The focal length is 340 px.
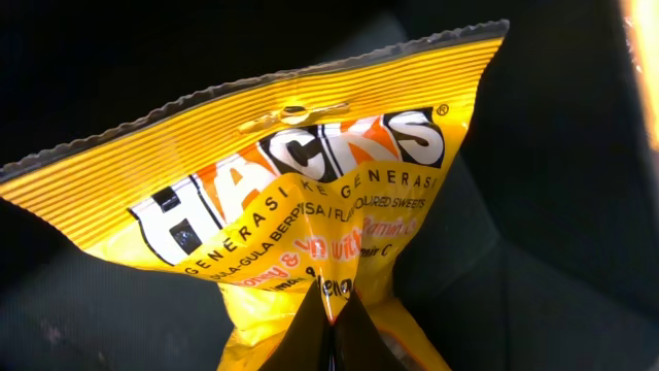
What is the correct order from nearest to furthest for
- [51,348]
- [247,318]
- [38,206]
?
[38,206] < [247,318] < [51,348]

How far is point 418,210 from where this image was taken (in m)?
0.096

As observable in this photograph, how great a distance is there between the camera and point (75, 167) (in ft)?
0.230

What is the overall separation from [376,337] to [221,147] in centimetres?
5.3

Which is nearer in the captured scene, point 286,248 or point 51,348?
point 286,248

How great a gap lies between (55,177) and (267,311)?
2.52 inches

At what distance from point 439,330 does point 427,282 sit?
2.3cm

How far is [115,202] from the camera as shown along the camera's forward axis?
0.256 feet

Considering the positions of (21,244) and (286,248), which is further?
(21,244)

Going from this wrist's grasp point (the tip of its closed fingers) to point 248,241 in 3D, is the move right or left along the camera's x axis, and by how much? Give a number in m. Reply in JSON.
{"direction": "left", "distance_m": 0.019}

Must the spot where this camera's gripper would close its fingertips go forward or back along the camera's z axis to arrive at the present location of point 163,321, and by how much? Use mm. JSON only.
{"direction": "forward", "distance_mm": 39}

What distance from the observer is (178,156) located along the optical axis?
0.252 ft

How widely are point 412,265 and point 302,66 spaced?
107 millimetres

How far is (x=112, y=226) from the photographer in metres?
0.081

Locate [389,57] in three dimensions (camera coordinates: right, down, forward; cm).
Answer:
(1.4, -2.9, 7.5)

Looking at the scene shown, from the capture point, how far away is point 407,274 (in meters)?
0.167

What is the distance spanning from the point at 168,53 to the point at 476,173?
134 millimetres

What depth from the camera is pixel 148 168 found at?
76 millimetres

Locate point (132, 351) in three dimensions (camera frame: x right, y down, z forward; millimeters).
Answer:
(-78, 68, 134)

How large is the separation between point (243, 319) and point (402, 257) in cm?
8.6

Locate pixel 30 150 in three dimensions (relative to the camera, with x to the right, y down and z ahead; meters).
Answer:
(-0.094, -0.011, 0.105)

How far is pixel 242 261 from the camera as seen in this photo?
86 millimetres

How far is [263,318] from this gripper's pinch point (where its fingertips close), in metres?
0.021

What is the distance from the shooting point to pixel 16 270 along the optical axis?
112 millimetres

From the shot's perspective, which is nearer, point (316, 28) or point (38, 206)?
point (38, 206)

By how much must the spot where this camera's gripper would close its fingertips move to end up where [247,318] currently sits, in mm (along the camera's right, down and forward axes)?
(-24, 7, 9)

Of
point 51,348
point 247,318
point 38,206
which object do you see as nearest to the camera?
point 38,206
